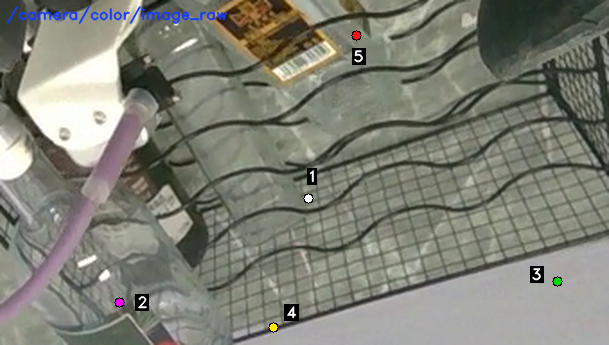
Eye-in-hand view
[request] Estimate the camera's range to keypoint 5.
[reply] 47.6 cm
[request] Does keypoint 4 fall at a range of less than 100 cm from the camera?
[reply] yes
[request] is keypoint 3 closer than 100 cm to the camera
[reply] yes
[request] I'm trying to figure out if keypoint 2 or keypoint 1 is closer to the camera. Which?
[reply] keypoint 2
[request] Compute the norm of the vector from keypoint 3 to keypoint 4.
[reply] 25.7 cm
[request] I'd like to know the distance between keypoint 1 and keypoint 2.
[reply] 25.2 cm
